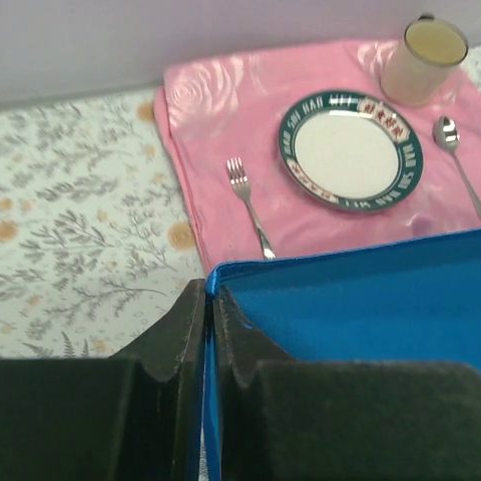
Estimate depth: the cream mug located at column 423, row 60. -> 52.1 cm.
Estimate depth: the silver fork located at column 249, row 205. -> 50.8 cm.
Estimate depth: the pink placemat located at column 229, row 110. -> 56.0 cm.
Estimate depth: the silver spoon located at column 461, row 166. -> 55.3 cm.
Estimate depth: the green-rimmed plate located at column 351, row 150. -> 54.8 cm.
